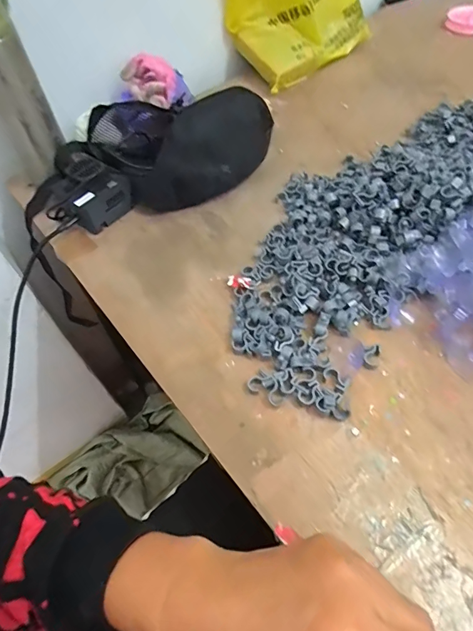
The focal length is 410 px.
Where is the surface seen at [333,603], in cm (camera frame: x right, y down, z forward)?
(4.0, 11.9, 17.1)

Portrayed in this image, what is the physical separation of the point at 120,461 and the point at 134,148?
0.71 meters

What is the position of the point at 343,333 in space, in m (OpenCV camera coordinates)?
(0.108, 0.018, 0.418)

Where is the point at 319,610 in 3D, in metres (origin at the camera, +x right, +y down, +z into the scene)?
(0.034, 0.121, 0.171)

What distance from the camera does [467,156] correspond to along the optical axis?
0.56 meters

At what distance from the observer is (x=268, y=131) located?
60.0 cm

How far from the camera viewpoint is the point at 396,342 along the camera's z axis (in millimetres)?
412

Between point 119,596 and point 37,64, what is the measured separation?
68.4cm

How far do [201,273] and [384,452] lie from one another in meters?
0.27

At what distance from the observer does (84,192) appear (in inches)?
20.07

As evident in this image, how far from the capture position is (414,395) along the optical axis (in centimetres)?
38.2

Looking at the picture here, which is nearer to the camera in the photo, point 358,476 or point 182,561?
point 182,561

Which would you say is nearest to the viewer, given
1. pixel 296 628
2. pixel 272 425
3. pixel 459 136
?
pixel 296 628

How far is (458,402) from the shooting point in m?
0.38

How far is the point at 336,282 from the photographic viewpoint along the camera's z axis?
0.44 metres

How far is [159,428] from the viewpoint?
1.01m

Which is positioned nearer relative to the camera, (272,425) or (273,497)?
(273,497)

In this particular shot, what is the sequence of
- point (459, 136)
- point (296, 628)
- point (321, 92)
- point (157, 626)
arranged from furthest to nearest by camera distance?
point (321, 92), point (459, 136), point (157, 626), point (296, 628)

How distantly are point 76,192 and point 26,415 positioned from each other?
0.51m

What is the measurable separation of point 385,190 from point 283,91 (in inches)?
13.67

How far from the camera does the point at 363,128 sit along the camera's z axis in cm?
66.1

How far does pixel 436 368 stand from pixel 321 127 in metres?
0.45

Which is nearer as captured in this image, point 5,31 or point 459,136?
point 5,31
